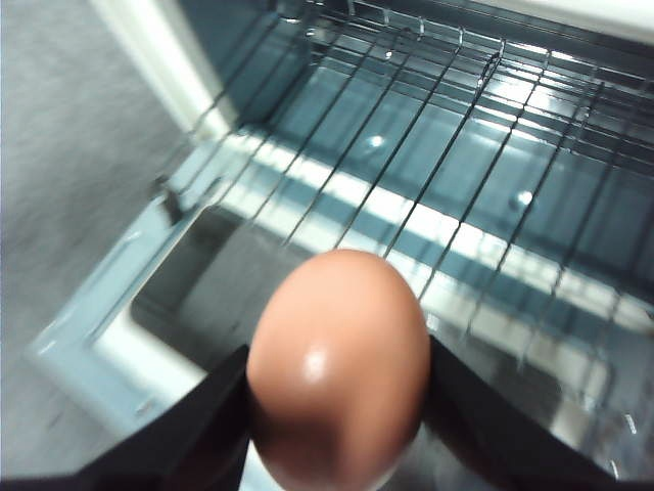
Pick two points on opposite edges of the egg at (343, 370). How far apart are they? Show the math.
Real size ≈ 4.0 cm
Endpoints: (246, 370), (428, 370)
Apparent size = 428 - 246 = 182 px
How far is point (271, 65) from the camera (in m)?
0.316
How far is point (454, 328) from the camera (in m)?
0.257
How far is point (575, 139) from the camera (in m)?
0.275
